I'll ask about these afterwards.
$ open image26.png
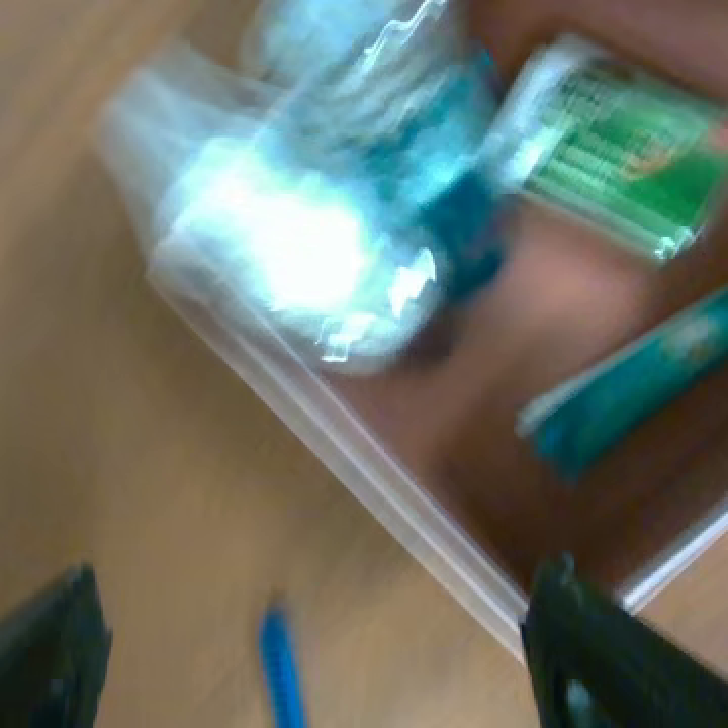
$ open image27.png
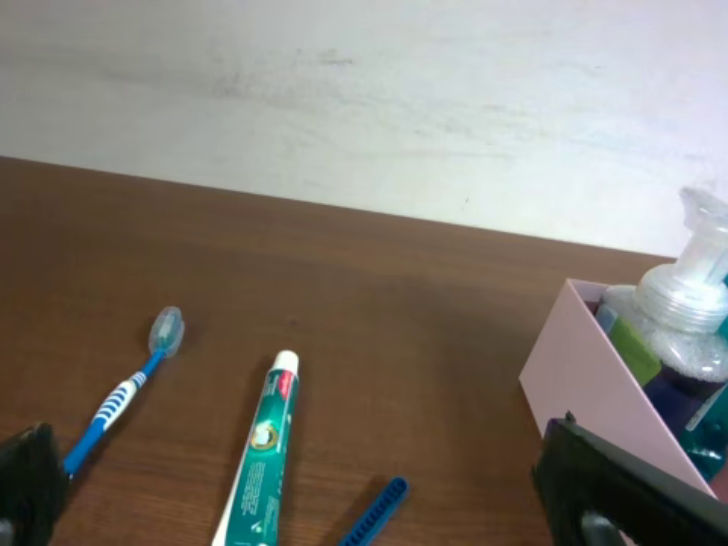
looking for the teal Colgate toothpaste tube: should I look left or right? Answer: left
